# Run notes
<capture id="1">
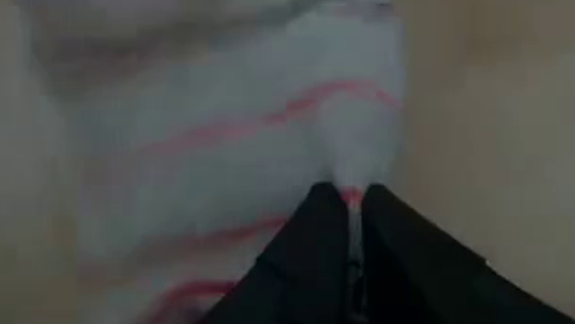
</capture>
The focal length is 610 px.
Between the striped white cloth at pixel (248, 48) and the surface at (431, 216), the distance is 5.7 centimeters.
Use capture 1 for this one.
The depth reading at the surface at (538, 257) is 14.8 centimeters.
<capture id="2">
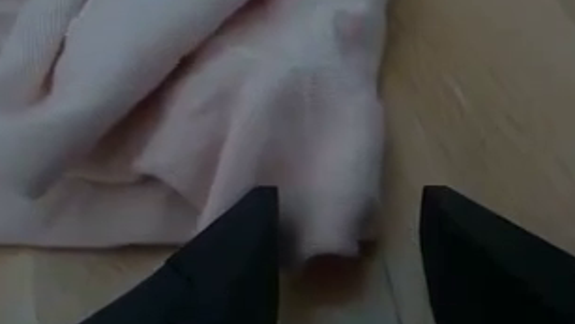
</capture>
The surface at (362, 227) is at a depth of 11.8 centimeters.
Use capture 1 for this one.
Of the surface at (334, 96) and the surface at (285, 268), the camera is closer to the surface at (285, 268).
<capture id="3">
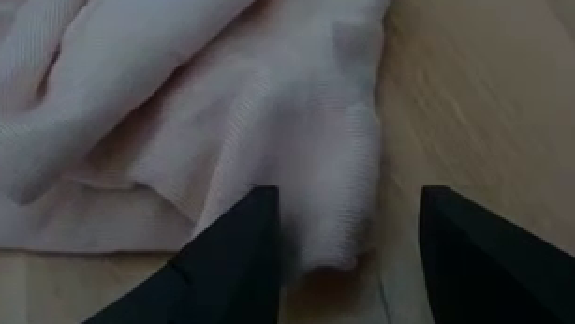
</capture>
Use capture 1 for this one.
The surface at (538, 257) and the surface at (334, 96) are 6.4 centimeters apart.
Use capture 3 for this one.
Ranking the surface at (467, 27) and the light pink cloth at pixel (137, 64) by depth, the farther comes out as the surface at (467, 27).
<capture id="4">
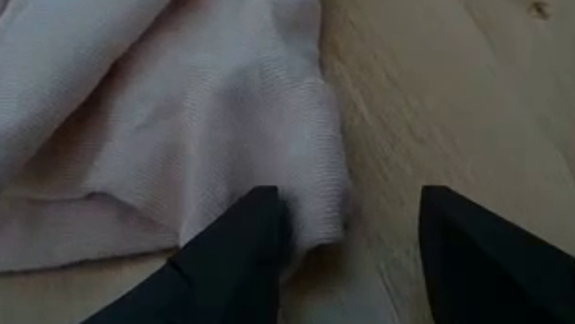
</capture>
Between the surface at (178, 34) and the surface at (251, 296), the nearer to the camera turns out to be the surface at (251, 296).
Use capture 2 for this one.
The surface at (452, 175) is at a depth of 12.6 centimeters.
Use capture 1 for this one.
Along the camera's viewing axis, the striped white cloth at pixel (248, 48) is 13.1 centimeters out.
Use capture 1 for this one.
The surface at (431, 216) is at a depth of 14.2 centimeters.
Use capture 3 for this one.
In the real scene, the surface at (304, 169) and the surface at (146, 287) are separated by 5.2 centimeters, point to point.
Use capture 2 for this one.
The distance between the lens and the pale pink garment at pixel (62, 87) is 11.5 centimeters.
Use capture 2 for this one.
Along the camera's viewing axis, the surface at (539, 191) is 12.2 centimeters out.
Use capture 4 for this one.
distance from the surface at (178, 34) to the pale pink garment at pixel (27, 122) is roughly 3.5 centimeters
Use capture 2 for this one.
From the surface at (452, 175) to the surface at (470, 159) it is 0.5 centimeters.
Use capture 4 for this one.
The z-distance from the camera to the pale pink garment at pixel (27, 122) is 10.9 centimeters.
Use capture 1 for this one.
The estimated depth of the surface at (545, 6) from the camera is 15.3 centimeters.
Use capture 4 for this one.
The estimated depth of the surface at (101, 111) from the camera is 12.0 centimeters.
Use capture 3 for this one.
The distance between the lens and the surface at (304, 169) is 11.6 centimeters.
